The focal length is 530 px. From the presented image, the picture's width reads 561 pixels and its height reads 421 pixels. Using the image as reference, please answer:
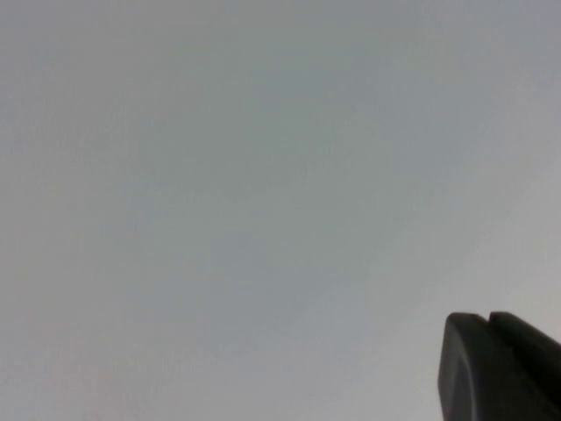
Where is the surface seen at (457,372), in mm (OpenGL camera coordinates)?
(35, -30, -103)

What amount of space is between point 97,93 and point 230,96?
99mm

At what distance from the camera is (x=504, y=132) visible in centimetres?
40.7

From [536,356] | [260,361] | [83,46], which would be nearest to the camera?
[536,356]

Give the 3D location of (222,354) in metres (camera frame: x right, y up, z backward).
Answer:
(-0.044, -0.112, -0.432)

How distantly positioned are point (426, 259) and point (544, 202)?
0.101 metres

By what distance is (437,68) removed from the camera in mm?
398

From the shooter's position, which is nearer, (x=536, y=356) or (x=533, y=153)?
(x=536, y=356)

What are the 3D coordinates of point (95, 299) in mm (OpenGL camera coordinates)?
(-144, -66, -422)

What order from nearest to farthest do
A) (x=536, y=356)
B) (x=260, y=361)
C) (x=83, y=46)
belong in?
(x=536, y=356), (x=83, y=46), (x=260, y=361)

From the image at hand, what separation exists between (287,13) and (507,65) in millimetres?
169

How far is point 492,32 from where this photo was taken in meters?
0.395

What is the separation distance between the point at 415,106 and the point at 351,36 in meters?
0.071

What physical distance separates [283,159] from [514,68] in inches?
7.28

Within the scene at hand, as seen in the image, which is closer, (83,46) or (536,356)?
(536,356)

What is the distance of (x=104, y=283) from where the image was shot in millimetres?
421

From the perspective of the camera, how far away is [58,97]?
15.59 inches

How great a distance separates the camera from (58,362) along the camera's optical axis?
0.430 m

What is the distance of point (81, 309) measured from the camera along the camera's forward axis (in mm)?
424

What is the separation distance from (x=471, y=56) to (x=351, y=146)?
109 millimetres

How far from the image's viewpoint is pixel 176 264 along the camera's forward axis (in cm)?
42.0

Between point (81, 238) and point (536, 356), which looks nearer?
point (536, 356)

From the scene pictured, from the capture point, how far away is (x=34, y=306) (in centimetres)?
42.3
